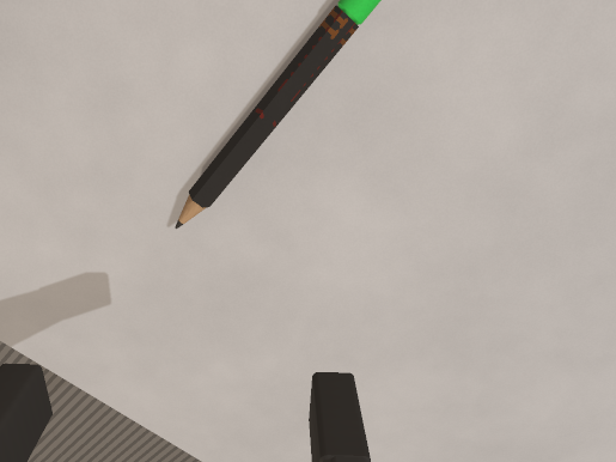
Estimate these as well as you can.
- Under 0.44 m from the camera, the spot at pixel (386, 380)? (Y/N)
- Y
- Under 0.074 m from the camera, the pencil at (282, 95)? (Y/N)
- N
- Under 0.5 m from the camera, the spot at pixel (191, 199)? (Y/N)
- Y
- Under 0.2 m from the camera, the spot at pixel (585, 443)? (Y/N)
- N
- Under 0.43 m from the camera, the spot at pixel (415, 147)? (Y/N)
- Y
- Under 0.8 m from the camera, the spot at pixel (156, 441)? (Y/N)
- N
